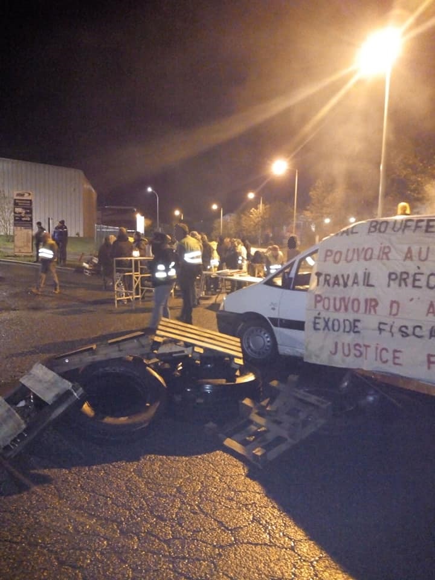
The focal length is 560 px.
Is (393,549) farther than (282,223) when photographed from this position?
No

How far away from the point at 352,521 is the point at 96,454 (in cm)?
224

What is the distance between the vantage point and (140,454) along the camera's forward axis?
4902 mm

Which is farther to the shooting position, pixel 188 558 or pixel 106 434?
pixel 106 434

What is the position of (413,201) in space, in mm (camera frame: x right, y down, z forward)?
(7769, -3507, 22047)

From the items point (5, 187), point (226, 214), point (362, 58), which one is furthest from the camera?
point (226, 214)

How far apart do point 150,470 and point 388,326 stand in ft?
7.86

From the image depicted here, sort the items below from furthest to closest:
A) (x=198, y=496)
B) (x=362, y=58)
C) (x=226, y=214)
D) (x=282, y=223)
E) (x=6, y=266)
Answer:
(x=226, y=214), (x=282, y=223), (x=6, y=266), (x=362, y=58), (x=198, y=496)

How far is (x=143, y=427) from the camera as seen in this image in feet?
16.5

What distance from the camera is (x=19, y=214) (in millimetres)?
26797

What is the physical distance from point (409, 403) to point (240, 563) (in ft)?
8.96

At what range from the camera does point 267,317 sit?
8141 mm

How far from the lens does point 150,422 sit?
5.09 metres

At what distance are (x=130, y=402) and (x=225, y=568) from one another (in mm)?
2438

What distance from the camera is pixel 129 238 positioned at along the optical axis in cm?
1503

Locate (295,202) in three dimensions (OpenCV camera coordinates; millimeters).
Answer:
(4562, -5090, 32438)

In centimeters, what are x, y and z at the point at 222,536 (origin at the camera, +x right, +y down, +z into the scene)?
(3, 159, 360)

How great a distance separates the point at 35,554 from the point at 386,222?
13.0ft

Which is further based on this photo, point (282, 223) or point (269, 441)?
point (282, 223)

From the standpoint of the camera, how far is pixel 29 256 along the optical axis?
28.5 metres

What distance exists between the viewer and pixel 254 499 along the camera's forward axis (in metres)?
4.13

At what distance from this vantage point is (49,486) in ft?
14.0

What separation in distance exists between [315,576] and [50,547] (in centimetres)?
161
